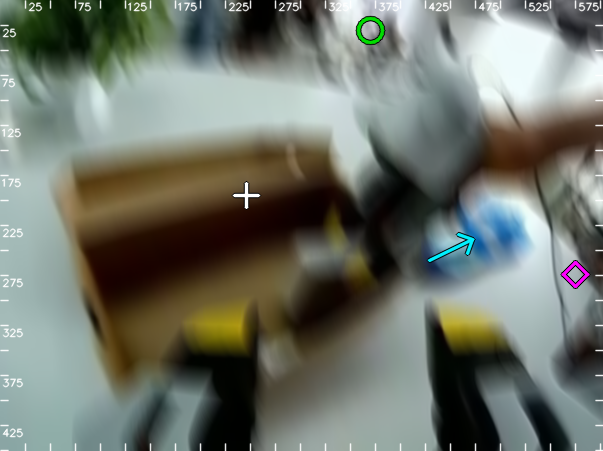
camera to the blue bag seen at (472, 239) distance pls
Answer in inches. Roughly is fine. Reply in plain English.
About 16 inches from the camera.
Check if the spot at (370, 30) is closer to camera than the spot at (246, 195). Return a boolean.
false
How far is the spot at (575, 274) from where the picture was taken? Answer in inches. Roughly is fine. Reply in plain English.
The spot at (575, 274) sits about 18 inches away.
